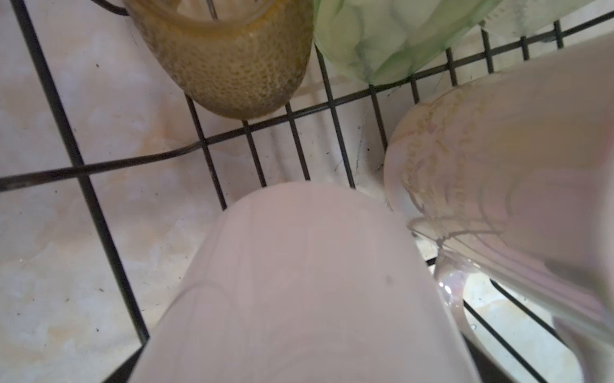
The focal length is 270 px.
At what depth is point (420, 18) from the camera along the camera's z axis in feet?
0.30

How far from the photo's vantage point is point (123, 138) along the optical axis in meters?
0.16

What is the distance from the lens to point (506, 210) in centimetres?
8.1

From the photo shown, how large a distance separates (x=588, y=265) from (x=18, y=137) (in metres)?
0.26

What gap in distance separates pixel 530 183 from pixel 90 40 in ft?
0.71

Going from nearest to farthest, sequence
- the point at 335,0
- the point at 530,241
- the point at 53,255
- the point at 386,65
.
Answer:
the point at 530,241
the point at 335,0
the point at 386,65
the point at 53,255

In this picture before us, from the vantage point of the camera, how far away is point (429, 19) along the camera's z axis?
93 mm

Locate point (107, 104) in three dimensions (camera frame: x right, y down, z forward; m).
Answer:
(-0.119, -0.049, 0.159)

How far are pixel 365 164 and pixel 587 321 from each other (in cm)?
12.0

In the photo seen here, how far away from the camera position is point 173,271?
0.18 meters

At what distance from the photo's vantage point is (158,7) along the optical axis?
2.69 inches

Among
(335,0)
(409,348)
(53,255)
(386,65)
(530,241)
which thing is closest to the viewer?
(409,348)

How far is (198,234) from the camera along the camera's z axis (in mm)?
175

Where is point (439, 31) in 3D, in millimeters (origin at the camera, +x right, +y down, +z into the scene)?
(49, -56, 99)

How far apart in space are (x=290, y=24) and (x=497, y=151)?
0.07 meters

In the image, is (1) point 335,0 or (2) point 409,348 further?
(1) point 335,0

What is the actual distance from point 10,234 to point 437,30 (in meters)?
0.25

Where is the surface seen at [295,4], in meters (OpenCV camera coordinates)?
(-0.003, -0.052, 0.079)

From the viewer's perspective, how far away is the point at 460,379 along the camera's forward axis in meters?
0.05

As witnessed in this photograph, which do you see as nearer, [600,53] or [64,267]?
[600,53]

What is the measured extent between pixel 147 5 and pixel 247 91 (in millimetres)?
40

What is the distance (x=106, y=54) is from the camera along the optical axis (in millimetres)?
156

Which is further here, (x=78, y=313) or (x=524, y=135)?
(x=78, y=313)
